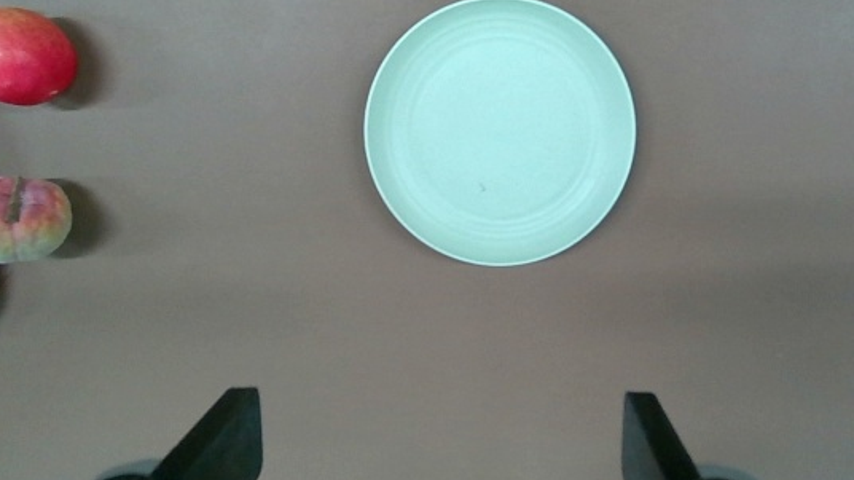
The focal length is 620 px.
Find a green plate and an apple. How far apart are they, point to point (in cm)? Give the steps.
Green plate: at (501, 128), depth ~ 53.0 cm
Apple: at (23, 58), depth ~ 49.5 cm
Gap in the image plane ~ 39.2 cm
Depth gap = 53.0 - 49.5 = 3.5 cm
Distance = sqrt(gap in the image plane**2 + depth gap**2) = sqrt(39.2**2 + 3.5**2) = 39.4 cm
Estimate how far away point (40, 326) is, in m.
0.587
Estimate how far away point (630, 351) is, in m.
0.560
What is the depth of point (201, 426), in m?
0.128
